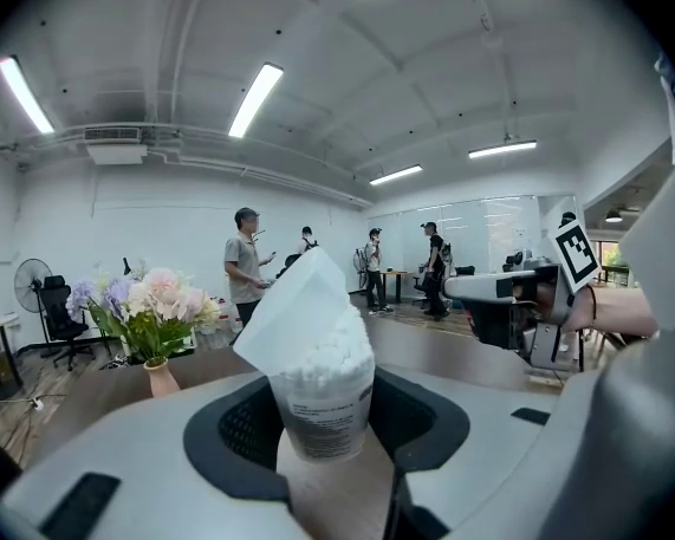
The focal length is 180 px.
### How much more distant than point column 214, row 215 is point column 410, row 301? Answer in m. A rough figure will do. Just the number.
1.4

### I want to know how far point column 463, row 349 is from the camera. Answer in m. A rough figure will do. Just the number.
0.5

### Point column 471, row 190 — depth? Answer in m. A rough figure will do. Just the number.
3.4

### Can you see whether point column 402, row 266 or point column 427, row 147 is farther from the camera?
point column 402, row 266

